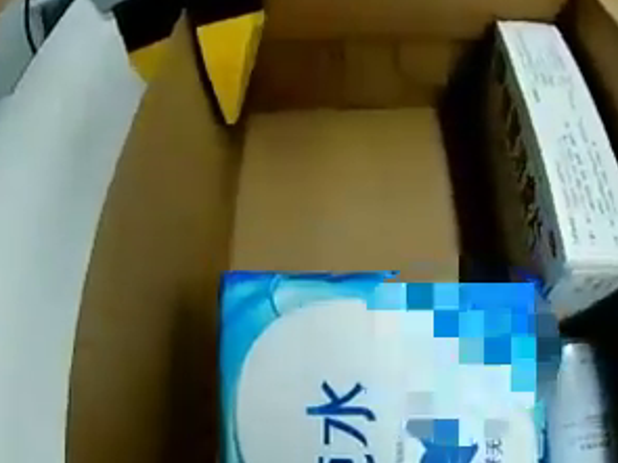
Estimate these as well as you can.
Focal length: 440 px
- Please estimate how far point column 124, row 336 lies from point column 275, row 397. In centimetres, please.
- Around 4.1 cm.
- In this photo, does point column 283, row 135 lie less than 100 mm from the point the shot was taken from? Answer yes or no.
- No
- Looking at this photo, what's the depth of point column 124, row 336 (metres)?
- 0.100 m, roughly.
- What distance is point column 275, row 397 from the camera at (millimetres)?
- Point column 275, row 397 sits about 100 mm away.
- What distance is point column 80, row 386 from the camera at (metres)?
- Close to 0.079 m.
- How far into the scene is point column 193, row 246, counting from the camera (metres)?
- Around 0.150 m.
